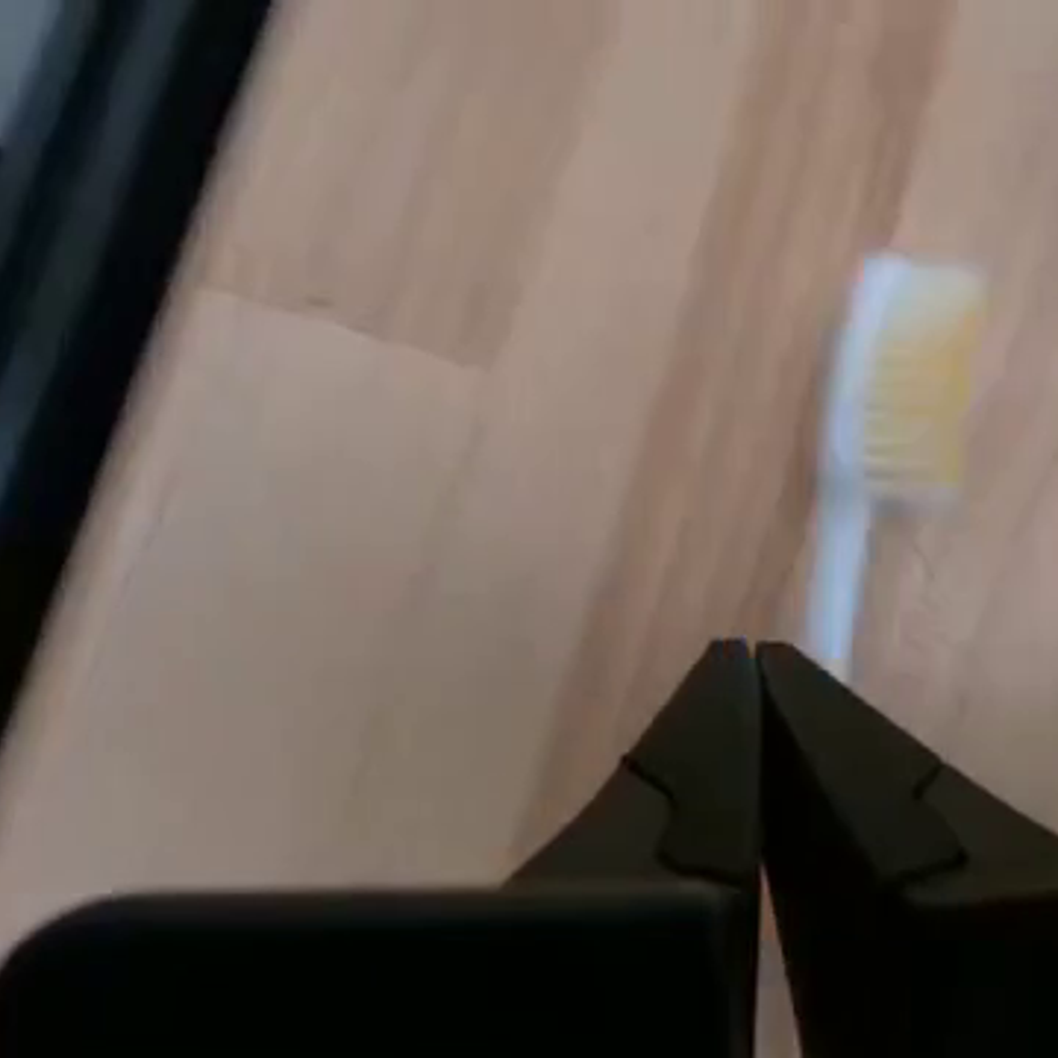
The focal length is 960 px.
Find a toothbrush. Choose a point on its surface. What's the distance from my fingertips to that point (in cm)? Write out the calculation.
Where the fingertips would meet: at (764, 683), depth ~ 10.9 cm
Toothbrush: at (921, 304), depth ~ 12.3 cm
Forward = object depth - fingertip depth = 12.3 - 10.9 = 1.4 cm
Right of the fingertips ~ 2.2 cm
Down from the fingertips ~ -4.6 cm
Total distance = sqrt(forward**2 + right**2 + down**2) = sqrt(1.4**2 + 2.2**2 + (-4.6)**2) = 5.3 cm
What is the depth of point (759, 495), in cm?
12.2
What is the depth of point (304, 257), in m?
0.129
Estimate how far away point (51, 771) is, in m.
0.123
